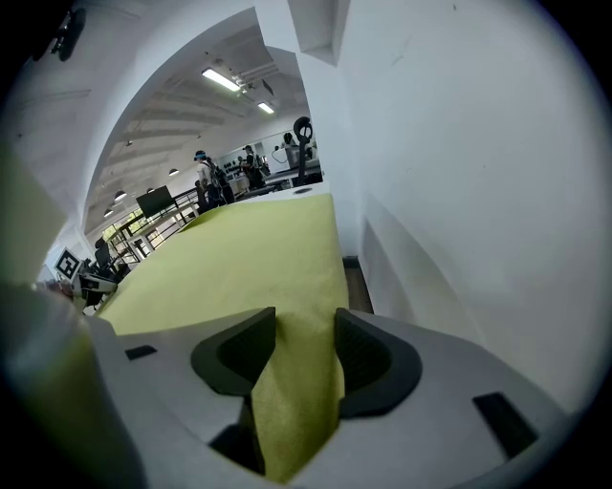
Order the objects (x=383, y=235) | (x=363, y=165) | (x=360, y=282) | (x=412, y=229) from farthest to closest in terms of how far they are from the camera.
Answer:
(x=360, y=282) → (x=363, y=165) → (x=383, y=235) → (x=412, y=229)

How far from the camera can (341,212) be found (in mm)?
947

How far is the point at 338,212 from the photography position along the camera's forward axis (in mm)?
951

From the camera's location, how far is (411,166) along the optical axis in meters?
0.252

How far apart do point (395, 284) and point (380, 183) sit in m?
0.359

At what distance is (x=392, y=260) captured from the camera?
45.9 centimetres

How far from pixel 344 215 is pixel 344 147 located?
0.428m

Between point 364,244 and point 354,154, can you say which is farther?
point 364,244

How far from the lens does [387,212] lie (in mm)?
451

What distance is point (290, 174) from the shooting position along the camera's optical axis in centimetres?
148.5

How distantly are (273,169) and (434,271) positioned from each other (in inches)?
70.44

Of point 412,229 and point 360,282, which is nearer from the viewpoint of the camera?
point 412,229

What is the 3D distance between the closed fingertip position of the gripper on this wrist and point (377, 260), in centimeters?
64.4

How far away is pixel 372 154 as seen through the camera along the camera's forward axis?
0.466 meters

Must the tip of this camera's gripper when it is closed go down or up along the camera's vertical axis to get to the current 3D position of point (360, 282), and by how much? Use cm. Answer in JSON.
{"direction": "down", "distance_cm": 27.2}

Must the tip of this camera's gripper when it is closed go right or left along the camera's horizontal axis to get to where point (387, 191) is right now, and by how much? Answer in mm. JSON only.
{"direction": "right", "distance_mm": 265}

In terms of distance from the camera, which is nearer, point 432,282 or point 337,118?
point 432,282

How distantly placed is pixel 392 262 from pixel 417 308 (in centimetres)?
19.1

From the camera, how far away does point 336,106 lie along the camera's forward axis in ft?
1.943

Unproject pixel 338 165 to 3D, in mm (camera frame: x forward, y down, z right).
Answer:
(775, -430, 184)

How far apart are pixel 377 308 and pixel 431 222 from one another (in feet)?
2.179

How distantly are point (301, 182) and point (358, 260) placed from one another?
29.88 inches

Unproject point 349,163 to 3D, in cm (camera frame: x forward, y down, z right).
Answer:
(75.7, -43.7, 24.3)

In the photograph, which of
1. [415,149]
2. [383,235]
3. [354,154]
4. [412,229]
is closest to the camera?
[415,149]

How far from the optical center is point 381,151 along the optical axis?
388mm

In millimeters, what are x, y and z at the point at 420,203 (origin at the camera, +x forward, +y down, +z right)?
(254, -75, 237)

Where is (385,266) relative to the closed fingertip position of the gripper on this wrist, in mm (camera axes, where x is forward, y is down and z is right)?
(435, 58, 327)
